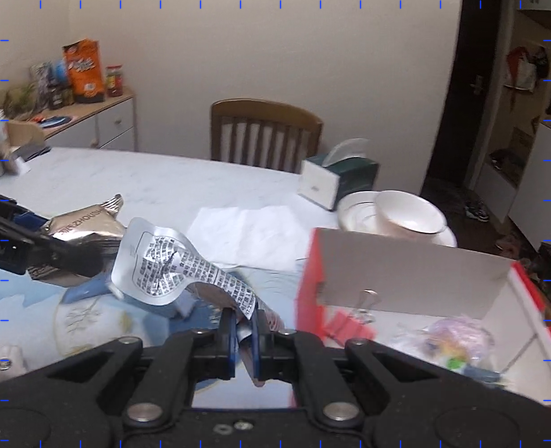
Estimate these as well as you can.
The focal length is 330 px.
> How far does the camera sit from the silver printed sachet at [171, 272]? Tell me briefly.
Looks like 14.3 cm.
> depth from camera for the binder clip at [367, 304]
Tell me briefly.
Around 40.2 cm.
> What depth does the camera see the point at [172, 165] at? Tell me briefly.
Estimated at 71.3 cm.
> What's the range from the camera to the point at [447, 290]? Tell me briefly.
Depth: 38.4 cm.
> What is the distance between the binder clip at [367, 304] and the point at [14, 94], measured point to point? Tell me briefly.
Around 121.4 cm.
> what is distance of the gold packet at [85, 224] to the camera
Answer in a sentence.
I'd estimate 20.5 cm.
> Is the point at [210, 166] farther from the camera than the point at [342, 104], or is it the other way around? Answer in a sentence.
The farther one is the point at [342, 104].
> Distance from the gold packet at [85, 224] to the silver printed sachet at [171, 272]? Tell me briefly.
approx 10.7 cm
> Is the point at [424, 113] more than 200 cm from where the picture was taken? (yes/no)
No
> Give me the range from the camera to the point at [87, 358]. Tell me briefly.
Maybe 7.0 cm.
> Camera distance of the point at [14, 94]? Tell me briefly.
Somewhere near 81.7 cm.
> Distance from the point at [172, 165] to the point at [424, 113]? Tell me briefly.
roughly 105.0 cm
